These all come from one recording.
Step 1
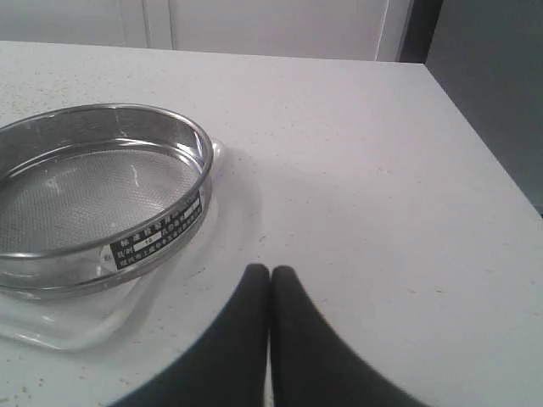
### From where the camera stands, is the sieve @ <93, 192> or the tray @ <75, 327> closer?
the tray

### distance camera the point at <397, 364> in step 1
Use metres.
0.268 m

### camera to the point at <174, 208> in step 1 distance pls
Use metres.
0.296 m

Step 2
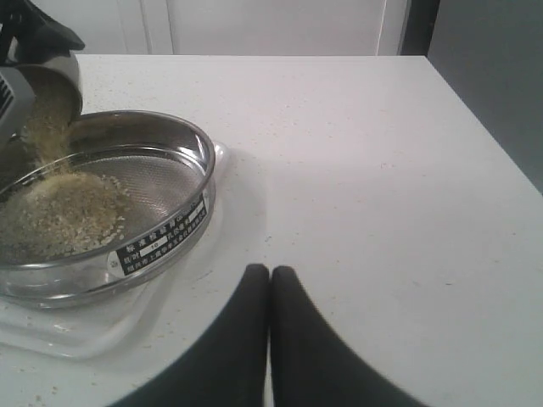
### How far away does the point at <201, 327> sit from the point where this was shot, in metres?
0.284 m

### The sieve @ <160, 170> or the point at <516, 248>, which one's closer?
the point at <516, 248>

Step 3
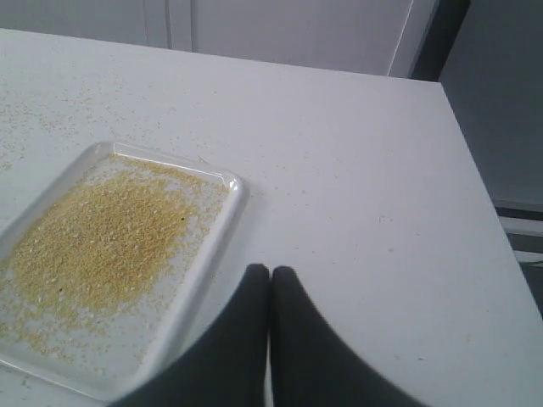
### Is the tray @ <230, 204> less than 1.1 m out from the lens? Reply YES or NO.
YES

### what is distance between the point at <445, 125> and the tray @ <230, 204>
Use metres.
0.340 m

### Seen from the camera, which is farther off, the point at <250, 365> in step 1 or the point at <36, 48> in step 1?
the point at <36, 48> in step 1

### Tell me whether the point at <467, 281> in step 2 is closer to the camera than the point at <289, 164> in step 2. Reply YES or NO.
YES

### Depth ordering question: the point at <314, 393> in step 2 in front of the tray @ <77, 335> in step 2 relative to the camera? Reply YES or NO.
YES

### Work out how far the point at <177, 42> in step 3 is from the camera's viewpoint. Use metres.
1.014 m

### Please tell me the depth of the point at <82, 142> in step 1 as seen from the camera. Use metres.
0.416 m

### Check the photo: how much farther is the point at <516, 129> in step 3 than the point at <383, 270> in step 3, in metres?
0.570 m

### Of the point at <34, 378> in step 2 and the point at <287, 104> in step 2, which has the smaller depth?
the point at <34, 378> in step 2

